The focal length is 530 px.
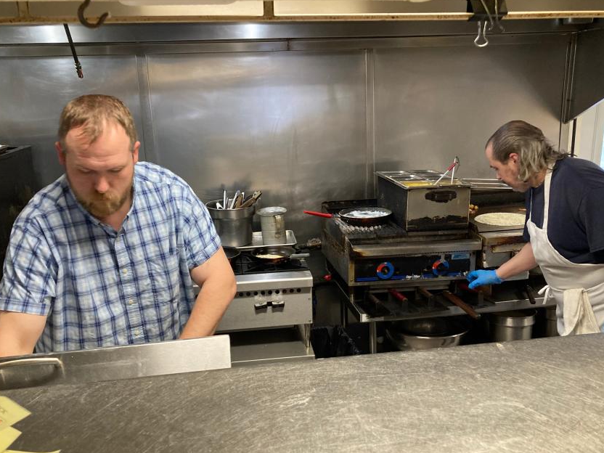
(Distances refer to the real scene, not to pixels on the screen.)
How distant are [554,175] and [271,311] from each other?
1.44 m

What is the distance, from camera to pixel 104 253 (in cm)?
171

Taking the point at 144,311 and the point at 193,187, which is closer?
the point at 144,311

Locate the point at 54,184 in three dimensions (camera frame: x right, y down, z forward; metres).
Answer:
(-0.81, -0.14, 1.72)

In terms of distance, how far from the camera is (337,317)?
11.6ft

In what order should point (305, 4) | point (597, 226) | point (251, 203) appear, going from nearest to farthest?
1. point (305, 4)
2. point (597, 226)
3. point (251, 203)

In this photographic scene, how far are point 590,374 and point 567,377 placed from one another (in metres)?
0.05

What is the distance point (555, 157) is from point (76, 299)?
1.98 metres

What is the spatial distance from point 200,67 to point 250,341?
163 cm

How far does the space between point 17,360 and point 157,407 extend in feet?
1.26

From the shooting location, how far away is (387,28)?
3.25m

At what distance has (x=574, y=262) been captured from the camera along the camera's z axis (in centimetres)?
226

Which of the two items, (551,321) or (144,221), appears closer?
(144,221)

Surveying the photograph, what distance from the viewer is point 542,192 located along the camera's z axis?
7.71ft

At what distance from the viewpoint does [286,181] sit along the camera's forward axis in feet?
11.1

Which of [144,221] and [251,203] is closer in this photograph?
[144,221]

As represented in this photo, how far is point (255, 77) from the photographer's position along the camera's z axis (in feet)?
10.6

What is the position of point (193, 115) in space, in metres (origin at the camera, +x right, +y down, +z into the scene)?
(-0.66, -0.68, 3.22)

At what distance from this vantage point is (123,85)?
3.11 meters

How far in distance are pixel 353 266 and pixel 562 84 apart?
2.02m

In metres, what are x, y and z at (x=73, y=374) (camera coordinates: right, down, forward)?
(-0.46, 0.30, 1.06)

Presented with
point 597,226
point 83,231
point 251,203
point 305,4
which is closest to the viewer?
point 305,4

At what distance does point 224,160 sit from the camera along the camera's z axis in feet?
10.8
